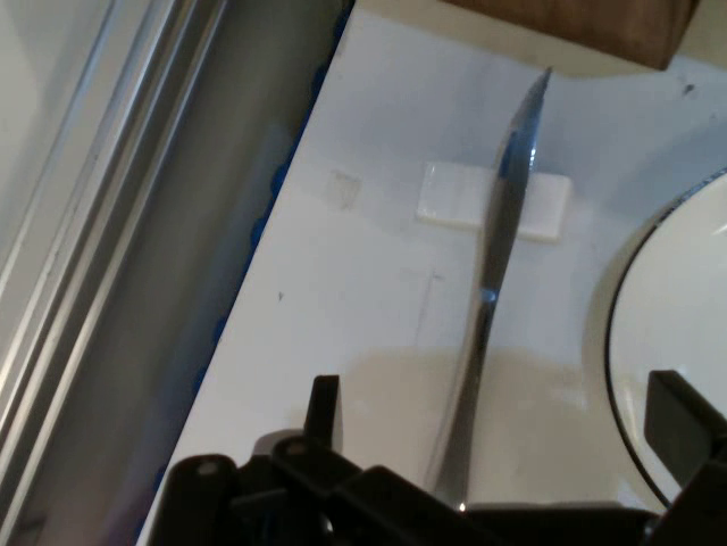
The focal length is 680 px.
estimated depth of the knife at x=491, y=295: 353 millimetres.
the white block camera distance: 352 millimetres.
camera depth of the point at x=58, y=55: 479 millimetres.
